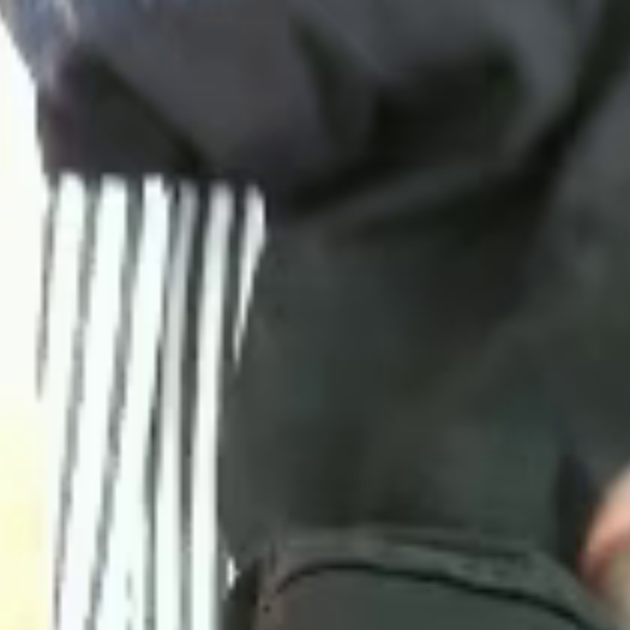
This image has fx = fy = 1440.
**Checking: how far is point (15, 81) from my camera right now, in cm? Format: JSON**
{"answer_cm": 31.2}

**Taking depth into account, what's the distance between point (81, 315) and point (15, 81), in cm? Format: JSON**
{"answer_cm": 5.2}

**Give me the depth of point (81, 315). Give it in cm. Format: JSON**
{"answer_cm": 31.0}

